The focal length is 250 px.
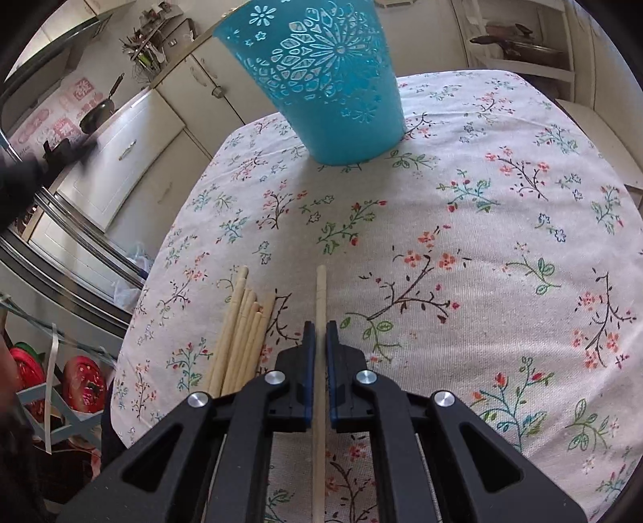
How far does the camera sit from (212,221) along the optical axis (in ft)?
0.80

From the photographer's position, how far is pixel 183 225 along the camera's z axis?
27.3 cm

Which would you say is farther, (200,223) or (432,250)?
(200,223)

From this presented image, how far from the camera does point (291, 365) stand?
87 millimetres

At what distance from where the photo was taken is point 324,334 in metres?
0.12

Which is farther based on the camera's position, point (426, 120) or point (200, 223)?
point (200, 223)

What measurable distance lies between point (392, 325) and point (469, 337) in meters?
0.04

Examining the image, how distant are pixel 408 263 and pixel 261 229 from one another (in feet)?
0.41

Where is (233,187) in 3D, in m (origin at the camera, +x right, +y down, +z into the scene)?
(-0.102, -0.095, 0.262)

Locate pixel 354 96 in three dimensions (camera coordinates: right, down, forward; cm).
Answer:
(2.3, -12.2, 14.1)

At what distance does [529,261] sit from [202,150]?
5.254 feet

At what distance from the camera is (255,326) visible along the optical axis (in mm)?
148

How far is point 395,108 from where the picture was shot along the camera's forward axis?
16.2 cm

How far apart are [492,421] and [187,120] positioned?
5.205 ft

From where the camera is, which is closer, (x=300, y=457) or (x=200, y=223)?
(x=300, y=457)

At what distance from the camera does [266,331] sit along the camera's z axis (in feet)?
0.48

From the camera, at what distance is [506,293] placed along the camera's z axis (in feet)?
0.32

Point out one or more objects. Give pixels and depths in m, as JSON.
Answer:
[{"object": "flowered tablecloth", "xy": [461, 225], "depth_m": 0.126}, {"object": "blue perforated basket", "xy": [333, 81], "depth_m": 0.129}]
